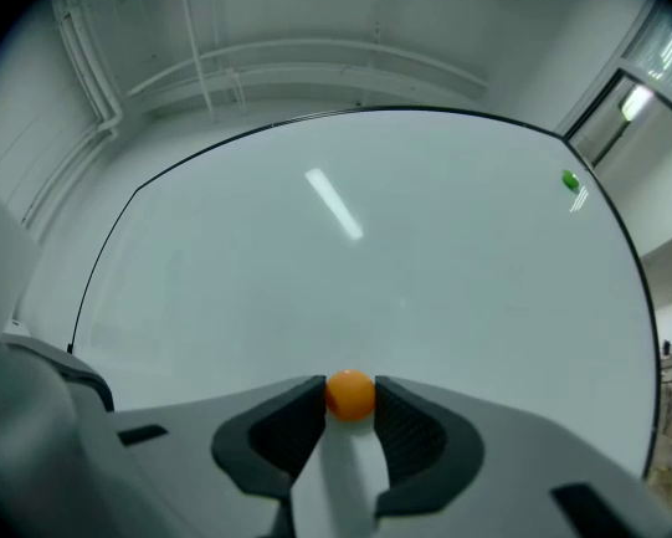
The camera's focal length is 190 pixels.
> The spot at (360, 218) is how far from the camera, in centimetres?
16.4 centimeters
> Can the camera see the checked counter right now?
no
